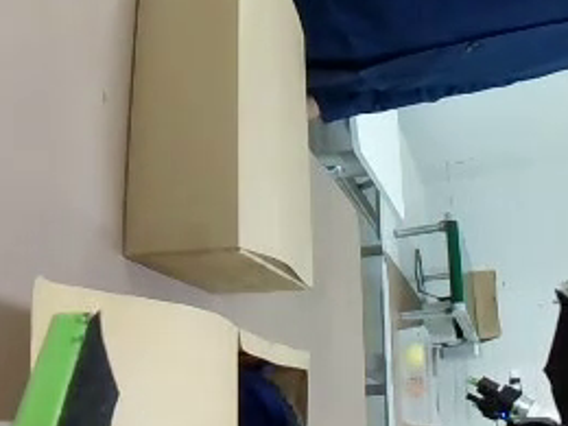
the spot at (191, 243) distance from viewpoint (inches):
20.5
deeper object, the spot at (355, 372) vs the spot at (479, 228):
spot at (479, 228)
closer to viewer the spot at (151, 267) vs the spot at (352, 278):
spot at (151, 267)
